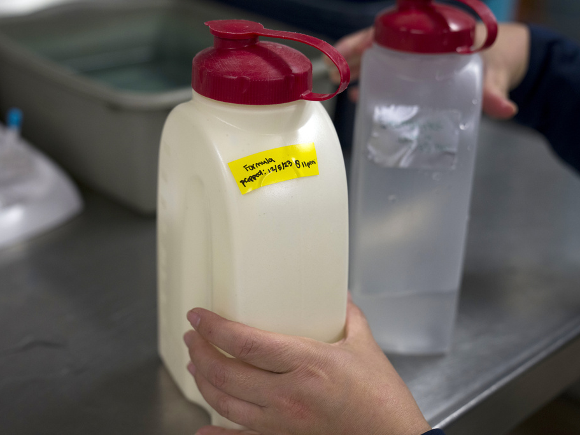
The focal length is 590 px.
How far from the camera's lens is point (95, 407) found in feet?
2.12

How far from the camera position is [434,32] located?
0.61 metres

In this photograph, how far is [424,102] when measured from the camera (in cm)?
65

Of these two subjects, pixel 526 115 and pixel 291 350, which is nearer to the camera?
pixel 291 350

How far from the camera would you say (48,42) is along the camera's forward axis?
131cm

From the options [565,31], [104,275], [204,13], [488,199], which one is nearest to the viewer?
[104,275]

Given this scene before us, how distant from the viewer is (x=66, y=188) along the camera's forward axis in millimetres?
1030

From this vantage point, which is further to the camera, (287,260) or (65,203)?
(65,203)

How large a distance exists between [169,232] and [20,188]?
1.67ft

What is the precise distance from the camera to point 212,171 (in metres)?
0.49

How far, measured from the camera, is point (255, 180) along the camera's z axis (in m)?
0.49

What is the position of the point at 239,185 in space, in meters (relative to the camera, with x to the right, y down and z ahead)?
(-0.04, -0.03, 0.48)

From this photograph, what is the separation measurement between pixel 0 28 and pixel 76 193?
454mm

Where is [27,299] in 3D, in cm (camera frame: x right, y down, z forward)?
(-37, 11, 82)

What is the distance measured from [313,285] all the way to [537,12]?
414 cm

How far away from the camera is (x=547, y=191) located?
1198 mm

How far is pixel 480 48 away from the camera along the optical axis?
25.1 inches

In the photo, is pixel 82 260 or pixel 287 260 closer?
pixel 287 260

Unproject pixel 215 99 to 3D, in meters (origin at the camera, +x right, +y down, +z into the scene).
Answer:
(-0.06, -0.10, 0.50)

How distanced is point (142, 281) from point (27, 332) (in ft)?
0.59

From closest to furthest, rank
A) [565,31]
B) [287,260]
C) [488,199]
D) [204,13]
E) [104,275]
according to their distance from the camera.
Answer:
1. [287,260]
2. [104,275]
3. [488,199]
4. [204,13]
5. [565,31]

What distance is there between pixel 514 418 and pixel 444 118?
0.40 m

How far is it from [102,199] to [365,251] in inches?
23.3
